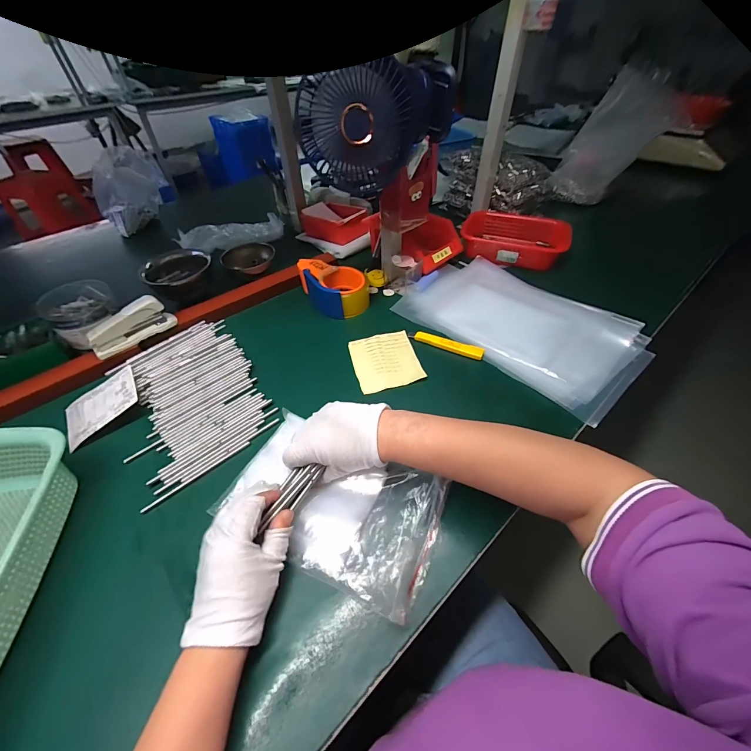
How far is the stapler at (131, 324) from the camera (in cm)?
53.1
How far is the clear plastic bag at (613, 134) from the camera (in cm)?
87.6
